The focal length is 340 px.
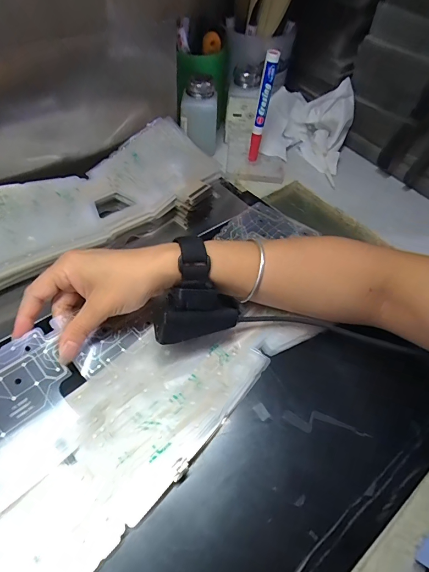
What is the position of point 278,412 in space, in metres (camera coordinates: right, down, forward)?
(0.055, 0.111, 0.298)

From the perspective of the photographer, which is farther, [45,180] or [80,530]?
[45,180]

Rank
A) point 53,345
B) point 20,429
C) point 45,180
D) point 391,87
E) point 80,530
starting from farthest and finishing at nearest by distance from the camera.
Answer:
1. point 391,87
2. point 45,180
3. point 53,345
4. point 20,429
5. point 80,530

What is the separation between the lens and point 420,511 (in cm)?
26.0

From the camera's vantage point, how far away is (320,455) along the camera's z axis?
0.278 m

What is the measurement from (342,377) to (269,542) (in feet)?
0.503

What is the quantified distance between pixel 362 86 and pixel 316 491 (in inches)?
20.58

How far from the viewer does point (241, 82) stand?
19.73 inches

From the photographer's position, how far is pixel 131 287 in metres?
0.281

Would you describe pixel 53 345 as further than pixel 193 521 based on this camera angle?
Yes

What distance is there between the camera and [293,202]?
48.0 cm

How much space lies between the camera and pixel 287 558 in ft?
0.780

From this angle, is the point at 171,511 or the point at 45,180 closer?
the point at 171,511

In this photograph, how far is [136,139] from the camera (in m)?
0.464

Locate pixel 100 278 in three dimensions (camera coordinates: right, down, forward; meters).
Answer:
(-0.093, -0.006, 0.277)

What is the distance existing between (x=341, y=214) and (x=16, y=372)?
0.426m

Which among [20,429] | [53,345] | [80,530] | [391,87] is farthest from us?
[391,87]

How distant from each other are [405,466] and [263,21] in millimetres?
559

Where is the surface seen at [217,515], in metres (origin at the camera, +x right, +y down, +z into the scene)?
(0.002, 0.167, 0.248)

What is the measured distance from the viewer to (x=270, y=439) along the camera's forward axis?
0.284 meters

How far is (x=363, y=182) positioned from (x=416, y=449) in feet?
1.256

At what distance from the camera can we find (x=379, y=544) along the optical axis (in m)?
0.246

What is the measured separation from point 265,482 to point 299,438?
4.6 cm
